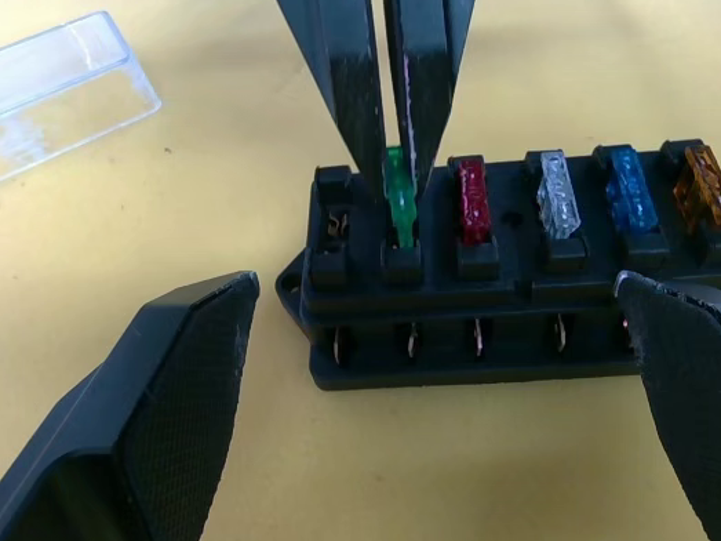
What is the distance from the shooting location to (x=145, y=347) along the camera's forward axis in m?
0.069

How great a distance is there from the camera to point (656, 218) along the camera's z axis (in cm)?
11.1

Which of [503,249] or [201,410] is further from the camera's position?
[503,249]

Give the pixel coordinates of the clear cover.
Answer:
[35, 102]

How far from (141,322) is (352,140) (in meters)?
0.048

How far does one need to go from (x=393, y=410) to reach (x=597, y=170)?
0.076 metres

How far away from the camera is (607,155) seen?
12.3 cm

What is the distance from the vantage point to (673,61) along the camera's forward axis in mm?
187

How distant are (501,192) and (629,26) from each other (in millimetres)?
131

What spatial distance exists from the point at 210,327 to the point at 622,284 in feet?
0.250

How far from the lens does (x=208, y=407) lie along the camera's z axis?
3.20 inches

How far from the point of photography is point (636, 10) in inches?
8.17

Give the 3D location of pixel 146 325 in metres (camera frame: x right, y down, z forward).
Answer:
(-0.028, 0.007, 0.073)

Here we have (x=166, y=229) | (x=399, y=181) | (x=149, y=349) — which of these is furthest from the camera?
(x=166, y=229)

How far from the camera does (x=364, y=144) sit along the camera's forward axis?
0.100 meters

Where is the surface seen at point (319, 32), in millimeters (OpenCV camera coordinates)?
(-7, -40, 89)

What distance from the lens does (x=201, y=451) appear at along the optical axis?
79mm

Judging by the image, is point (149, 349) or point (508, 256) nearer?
point (149, 349)
